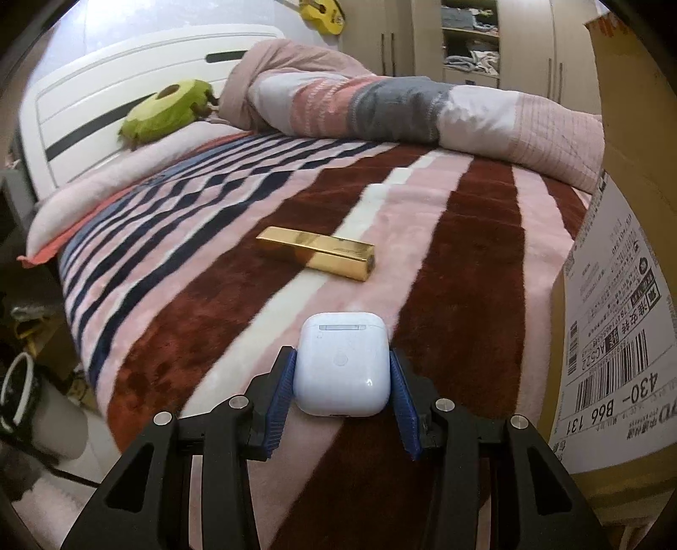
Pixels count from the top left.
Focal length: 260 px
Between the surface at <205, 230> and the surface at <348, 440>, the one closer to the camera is the surface at <348, 440>.
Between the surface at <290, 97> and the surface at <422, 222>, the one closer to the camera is the surface at <422, 222>.
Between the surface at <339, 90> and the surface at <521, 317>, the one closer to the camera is the surface at <521, 317>.
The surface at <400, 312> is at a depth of 144 millimeters.
